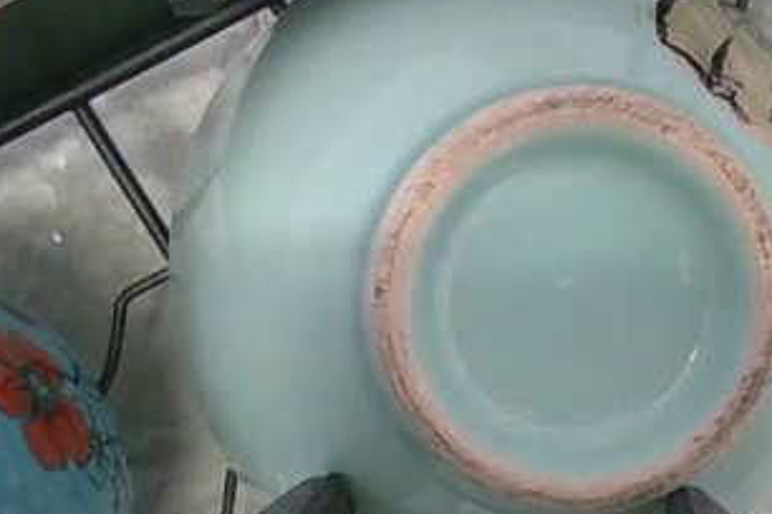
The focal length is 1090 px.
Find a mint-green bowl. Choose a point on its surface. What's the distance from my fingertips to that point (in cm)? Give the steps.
Where the fingertips would meet: at (504, 505), depth ~ 14.9 cm
Mint-green bowl: at (518, 258), depth ~ 13.2 cm
Ahead = object depth - fingertip depth = 13.2 - 14.9 = -1.7 cm
Right of the fingertips ~ 0.2 cm
Down from the fingertips ~ -3.2 cm
Straight-line distance = sqrt(ahead**2 + right**2 + down**2) = sqrt((-1.7)**2 + 0.2**2 + (-3.2)**2) = 3.6 cm
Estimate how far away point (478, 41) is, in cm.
13.5
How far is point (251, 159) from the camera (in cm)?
13.9
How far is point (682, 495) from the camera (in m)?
0.135
